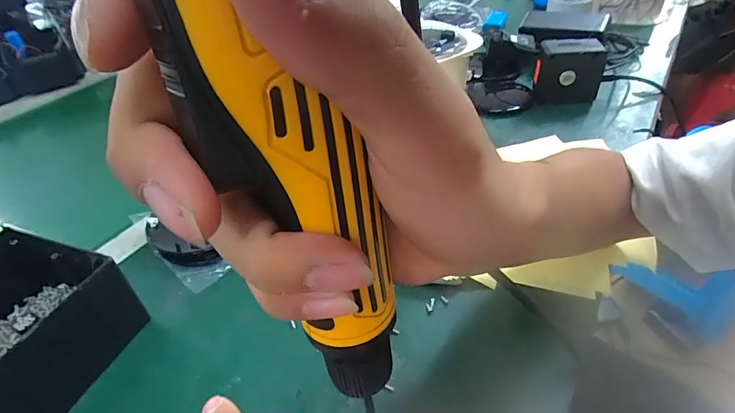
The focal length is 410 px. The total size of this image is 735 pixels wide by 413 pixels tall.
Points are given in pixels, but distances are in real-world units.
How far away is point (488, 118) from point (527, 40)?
0.180 meters

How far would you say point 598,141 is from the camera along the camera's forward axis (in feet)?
1.619

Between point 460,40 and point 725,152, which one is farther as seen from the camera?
point 460,40

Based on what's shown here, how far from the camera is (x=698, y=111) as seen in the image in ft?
3.964

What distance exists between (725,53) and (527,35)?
3.062 feet

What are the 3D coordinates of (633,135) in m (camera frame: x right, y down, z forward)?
(0.330, -0.089, 0.502)

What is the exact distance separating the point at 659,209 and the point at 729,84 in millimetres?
1264

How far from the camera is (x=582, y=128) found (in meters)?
0.517

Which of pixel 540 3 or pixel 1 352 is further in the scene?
pixel 540 3

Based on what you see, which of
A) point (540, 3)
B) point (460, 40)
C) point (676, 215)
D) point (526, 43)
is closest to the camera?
point (676, 215)

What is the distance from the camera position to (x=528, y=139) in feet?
1.657

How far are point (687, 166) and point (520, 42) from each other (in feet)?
1.419

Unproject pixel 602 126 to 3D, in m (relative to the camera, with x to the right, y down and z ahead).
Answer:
(0.299, -0.102, 0.516)

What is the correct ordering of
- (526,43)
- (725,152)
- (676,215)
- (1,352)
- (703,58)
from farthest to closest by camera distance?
(703,58)
(526,43)
(1,352)
(676,215)
(725,152)

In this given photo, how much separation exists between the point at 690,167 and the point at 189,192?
306mm

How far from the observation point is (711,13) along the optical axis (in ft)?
3.789

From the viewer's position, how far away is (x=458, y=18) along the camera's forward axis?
2.584ft

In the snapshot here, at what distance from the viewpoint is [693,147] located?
0.272m

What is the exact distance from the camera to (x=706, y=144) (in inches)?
10.48

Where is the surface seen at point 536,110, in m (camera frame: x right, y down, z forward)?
(0.230, -0.130, 0.555)

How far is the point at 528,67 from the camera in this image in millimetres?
632

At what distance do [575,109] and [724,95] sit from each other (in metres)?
1.002

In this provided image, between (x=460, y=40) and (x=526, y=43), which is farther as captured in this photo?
(x=526, y=43)
